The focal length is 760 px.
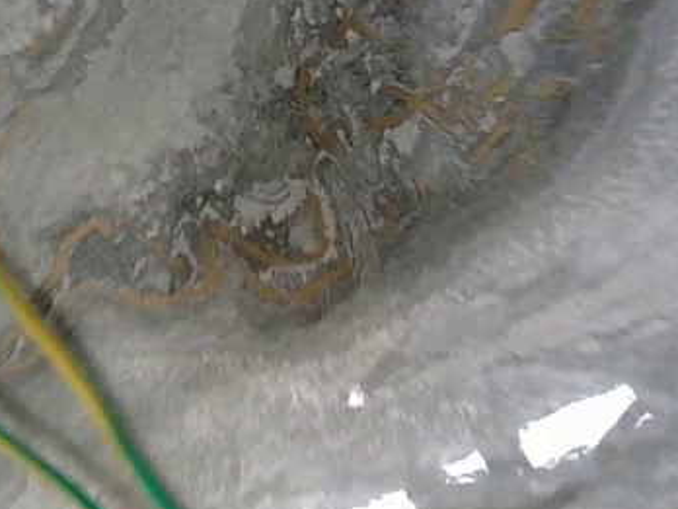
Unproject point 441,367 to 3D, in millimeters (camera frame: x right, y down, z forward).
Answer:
(17, 19, 130)

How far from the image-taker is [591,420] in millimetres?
133

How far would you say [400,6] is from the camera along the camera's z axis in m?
0.12

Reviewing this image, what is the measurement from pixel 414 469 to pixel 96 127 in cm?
7.9

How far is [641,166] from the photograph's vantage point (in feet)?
0.40

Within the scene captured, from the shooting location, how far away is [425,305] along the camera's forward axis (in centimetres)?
12.7

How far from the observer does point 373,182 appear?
0.12m

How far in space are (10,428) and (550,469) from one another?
0.10m

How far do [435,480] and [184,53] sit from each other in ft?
0.27

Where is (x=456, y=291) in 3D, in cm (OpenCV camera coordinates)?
(1.9, 0.6, 12.7)

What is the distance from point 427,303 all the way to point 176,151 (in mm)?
48

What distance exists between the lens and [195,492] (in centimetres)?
13.4

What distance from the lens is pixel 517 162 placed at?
0.401 feet

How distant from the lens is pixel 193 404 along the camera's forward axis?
0.13m

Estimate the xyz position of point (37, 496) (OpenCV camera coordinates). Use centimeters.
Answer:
(-5.6, 4.5, 13.4)

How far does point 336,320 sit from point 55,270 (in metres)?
0.05

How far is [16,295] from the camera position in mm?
125
